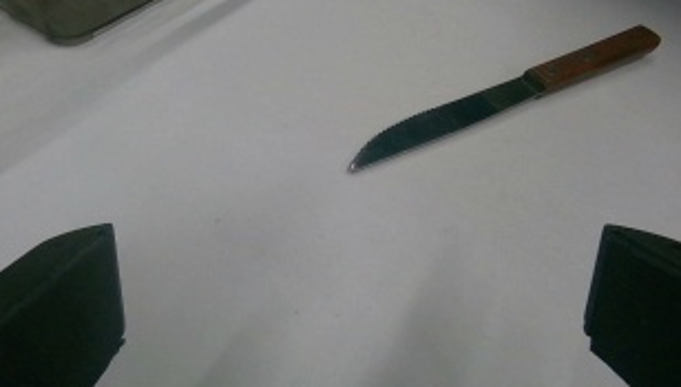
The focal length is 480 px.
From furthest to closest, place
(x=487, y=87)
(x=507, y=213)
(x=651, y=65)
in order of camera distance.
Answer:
(x=651, y=65), (x=487, y=87), (x=507, y=213)

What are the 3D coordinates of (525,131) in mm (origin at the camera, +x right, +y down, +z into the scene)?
(80, -27, 216)

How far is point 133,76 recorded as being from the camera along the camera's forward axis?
0.620ft

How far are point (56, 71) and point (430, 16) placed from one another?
18.6 cm

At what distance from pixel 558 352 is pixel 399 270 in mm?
54

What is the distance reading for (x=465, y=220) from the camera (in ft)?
0.576

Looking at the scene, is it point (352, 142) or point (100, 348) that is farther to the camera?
point (352, 142)

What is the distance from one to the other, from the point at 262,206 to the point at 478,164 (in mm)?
90

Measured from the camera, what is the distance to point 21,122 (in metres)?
0.162

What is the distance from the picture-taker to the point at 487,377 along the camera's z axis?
139mm

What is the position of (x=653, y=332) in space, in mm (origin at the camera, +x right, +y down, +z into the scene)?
(46, 21, 73)

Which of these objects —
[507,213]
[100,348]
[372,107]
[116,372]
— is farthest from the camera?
[372,107]

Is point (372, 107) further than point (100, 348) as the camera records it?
Yes

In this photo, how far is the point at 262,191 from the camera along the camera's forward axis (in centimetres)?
16.5

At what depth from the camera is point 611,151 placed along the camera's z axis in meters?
0.219

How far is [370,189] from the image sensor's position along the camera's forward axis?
0.577 ft

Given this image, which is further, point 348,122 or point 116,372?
point 348,122

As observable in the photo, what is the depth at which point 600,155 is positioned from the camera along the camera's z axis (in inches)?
8.49

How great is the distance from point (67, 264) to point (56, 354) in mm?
13

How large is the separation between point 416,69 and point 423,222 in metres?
0.091

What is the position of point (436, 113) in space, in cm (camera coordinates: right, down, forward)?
(4.0, -3.4, 20.8)

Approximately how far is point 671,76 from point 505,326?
8.07 inches

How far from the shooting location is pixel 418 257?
0.527ft
